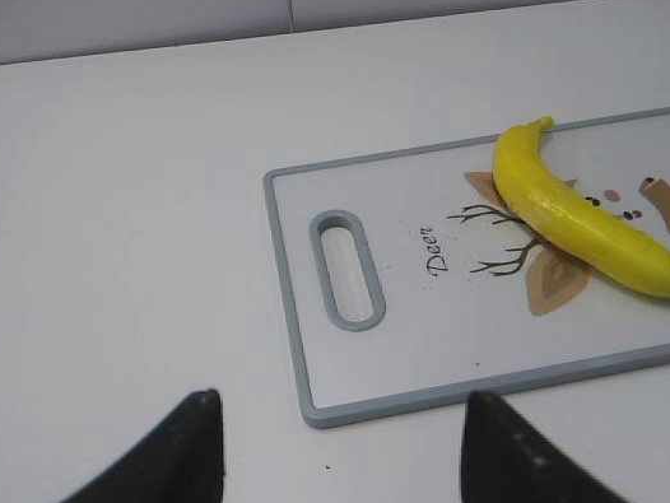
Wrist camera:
From the wrist camera view, how far is the cutting board seen at 468,307 from the fingertips?
A: 0.313 meters
B: 0.670 meters
Answer: A
how far is the banana seen at 580,228 off the gripper centerline, left or right?
A: left: 0.160 meters
B: right: 0.160 meters
Answer: B
would 0.4 meters of forward travel leave the gripper short of the banana seen at 580,228
A: No
B: Yes
Answer: A
